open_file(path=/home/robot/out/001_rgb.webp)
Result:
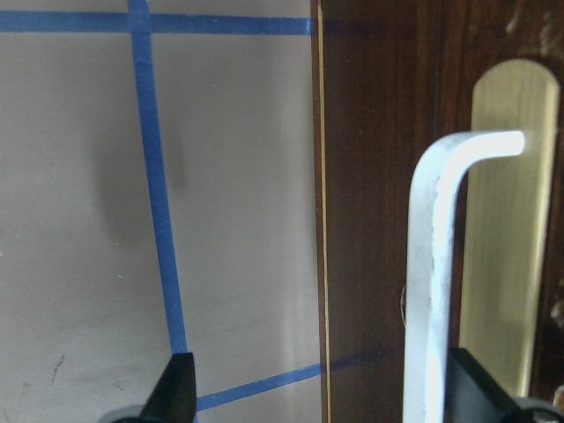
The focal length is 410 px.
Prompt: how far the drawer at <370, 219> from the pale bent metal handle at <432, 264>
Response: 8.8 centimetres or so.

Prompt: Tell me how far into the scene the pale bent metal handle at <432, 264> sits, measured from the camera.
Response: It's 13.0 centimetres away.

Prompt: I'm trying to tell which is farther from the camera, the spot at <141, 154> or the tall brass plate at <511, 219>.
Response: The spot at <141, 154>, by depth.

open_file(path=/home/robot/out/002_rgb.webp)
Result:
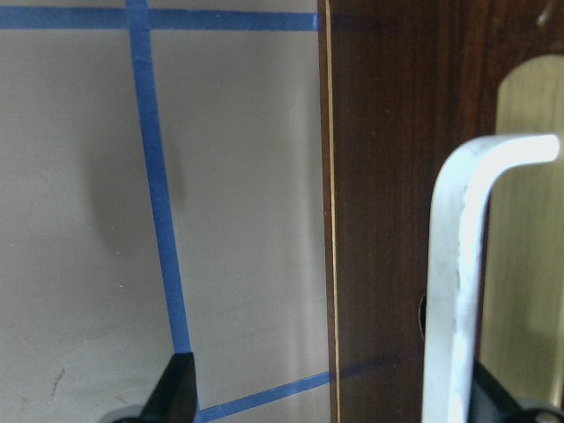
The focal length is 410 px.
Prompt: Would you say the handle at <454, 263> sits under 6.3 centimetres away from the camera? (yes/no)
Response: no

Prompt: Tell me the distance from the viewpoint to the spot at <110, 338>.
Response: I'd estimate 23.7 centimetres.

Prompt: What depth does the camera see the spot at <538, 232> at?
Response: It's roughly 12.1 centimetres from the lens.

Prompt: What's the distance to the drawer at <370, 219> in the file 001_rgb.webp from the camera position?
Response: About 21.7 centimetres from the camera.

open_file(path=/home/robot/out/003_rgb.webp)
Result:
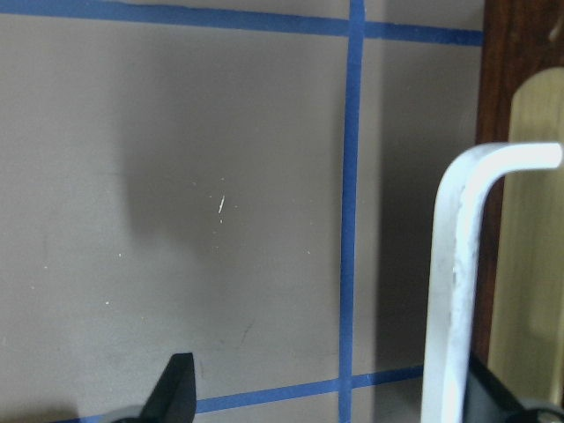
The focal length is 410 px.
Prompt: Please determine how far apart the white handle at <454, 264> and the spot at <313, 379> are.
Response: Somewhere around 17.7 centimetres.

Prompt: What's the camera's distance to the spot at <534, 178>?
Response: Somewhere near 17.7 centimetres.

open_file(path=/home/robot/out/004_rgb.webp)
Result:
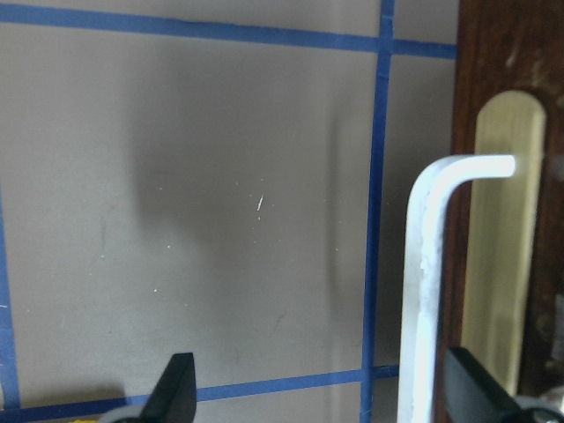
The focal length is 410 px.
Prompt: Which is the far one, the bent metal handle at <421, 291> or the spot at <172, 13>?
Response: I'd go with the spot at <172, 13>.

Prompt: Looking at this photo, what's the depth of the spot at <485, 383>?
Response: The camera is 11.8 centimetres from the spot at <485, 383>.

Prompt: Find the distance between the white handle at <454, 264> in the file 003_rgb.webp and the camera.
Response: The depth is 14.8 centimetres.

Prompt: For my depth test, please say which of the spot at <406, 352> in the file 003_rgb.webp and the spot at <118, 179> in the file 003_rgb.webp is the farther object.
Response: The spot at <406, 352> in the file 003_rgb.webp lies farther out.

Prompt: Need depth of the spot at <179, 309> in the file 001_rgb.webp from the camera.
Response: Maybe 26.1 centimetres.

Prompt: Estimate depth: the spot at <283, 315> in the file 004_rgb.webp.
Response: I'd estimate 29.1 centimetres.

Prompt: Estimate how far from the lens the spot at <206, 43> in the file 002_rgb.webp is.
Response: Close to 22.5 centimetres.

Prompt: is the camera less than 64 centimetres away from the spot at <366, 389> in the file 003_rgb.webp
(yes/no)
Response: yes

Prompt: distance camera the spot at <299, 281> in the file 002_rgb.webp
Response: Its depth is about 27.6 centimetres.

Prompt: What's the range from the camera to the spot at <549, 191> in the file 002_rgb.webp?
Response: Around 11.6 centimetres.

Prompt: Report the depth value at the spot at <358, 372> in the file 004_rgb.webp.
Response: 31.4 centimetres, roughly.

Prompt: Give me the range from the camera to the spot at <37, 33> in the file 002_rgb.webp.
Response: It's about 19.5 centimetres away.

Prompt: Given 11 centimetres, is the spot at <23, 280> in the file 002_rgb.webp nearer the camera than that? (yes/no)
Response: no

